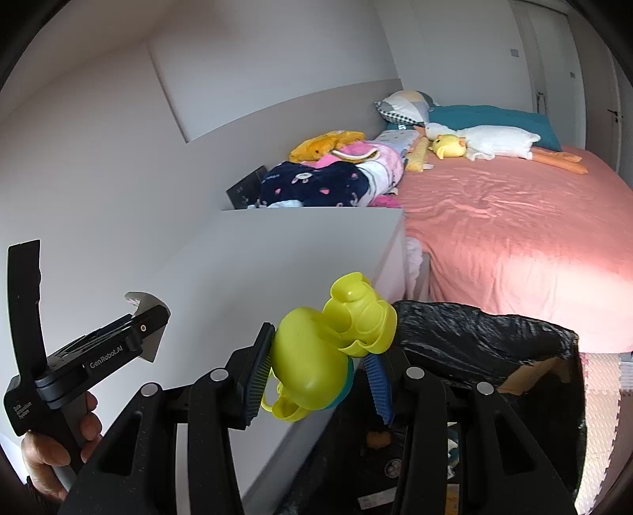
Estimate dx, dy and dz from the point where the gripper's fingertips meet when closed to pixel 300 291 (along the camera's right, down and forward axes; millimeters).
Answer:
(-23, -7, 170)

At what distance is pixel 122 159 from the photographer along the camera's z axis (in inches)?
14.53

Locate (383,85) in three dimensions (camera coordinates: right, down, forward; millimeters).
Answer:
(535, -1505, 1549)

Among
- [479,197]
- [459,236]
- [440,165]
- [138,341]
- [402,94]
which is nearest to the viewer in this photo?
[138,341]

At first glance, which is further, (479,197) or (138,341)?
(479,197)

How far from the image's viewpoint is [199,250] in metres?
0.486

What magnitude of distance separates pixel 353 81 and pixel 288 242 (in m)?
1.352

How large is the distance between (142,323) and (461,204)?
97.1 centimetres

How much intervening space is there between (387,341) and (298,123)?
95.2cm

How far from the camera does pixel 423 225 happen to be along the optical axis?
75.3 cm

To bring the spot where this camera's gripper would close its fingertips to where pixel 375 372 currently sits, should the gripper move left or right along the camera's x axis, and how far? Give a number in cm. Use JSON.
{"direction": "right", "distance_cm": 2.1}

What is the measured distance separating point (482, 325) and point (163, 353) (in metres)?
0.455

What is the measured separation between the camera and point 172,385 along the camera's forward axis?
23.8 cm

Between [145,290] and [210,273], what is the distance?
0.675 ft

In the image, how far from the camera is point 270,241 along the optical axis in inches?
16.19

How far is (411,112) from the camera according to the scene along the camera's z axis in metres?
1.373

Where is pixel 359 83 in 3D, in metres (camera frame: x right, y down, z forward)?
(0.256, -1.162, 1.202)

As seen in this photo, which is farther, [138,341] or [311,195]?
[311,195]

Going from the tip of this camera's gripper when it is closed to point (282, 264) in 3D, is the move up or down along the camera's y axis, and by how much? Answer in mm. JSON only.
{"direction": "up", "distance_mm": 41}

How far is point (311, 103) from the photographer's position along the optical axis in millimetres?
874

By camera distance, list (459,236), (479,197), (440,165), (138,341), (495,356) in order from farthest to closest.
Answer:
(440,165) > (479,197) > (459,236) > (495,356) > (138,341)

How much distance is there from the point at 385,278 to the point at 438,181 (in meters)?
0.879

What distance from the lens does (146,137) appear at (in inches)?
15.84

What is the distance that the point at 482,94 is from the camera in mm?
1641

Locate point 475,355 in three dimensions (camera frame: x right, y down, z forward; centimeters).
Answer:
(24.6, 13.9, 30.6)

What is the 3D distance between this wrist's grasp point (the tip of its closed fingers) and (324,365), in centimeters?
3.5

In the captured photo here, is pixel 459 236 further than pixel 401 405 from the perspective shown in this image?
Yes
